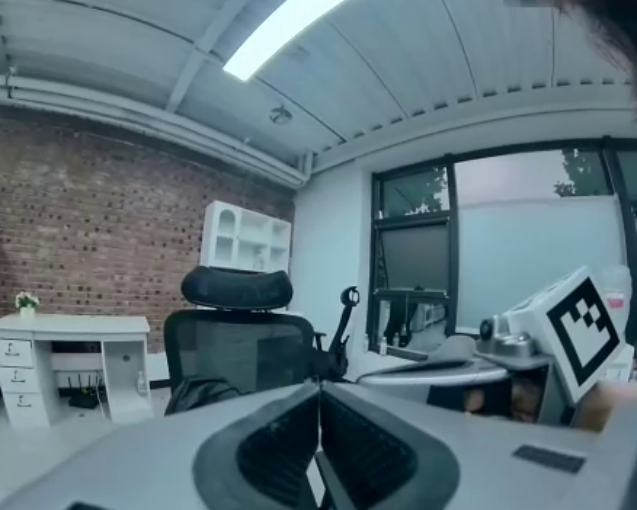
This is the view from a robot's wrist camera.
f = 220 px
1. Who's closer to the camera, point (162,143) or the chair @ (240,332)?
the chair @ (240,332)
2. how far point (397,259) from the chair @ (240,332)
6.4 feet
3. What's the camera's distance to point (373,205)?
8.2 feet
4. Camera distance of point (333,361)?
5.5 feet
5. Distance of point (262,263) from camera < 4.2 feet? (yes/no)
no
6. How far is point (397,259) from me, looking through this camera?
7.5 feet
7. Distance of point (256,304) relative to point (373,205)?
7.1 feet
